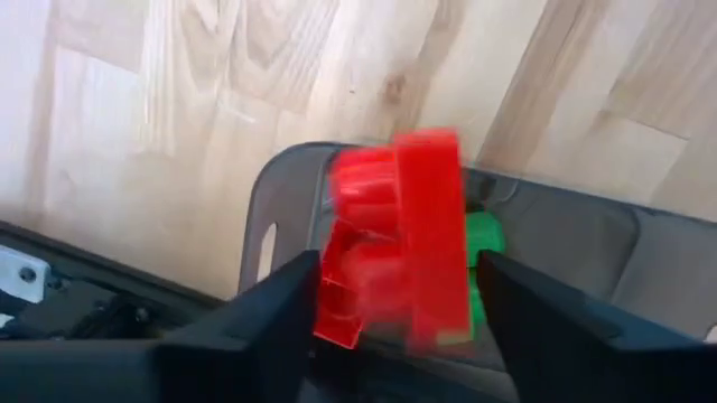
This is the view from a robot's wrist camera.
I need to line up with the grey plastic tray at (560, 242). How far sideways?
Right: 101 mm
Is the grey plastic tray at (560, 242) still farther away than 200 mm along the line the tool tip is pointing? Return a boolean.
False
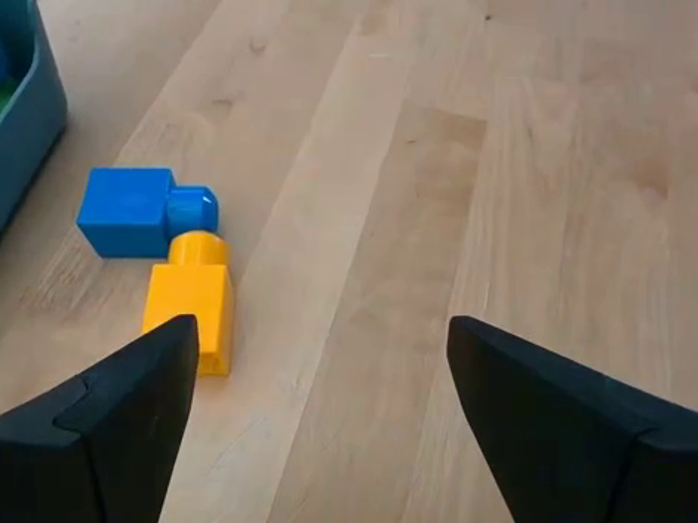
I need to line up with the orange-yellow brick at (191, 298). How far sideways?
Left: 45 mm
Is the orange-yellow brick at (191, 298) still farther away than 36 mm along the line the tool tip is pointing? Return a boolean.
True
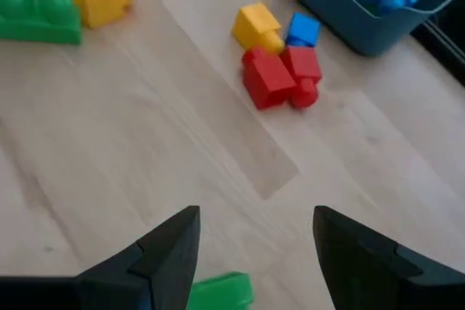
I need to line up with the small green brick at (218, 299). How far sideways?
Left: 17 mm
Is the small green brick at (218, 299) still farther away than 22 mm along the line the tool tip is pointing? Return a boolean.
True
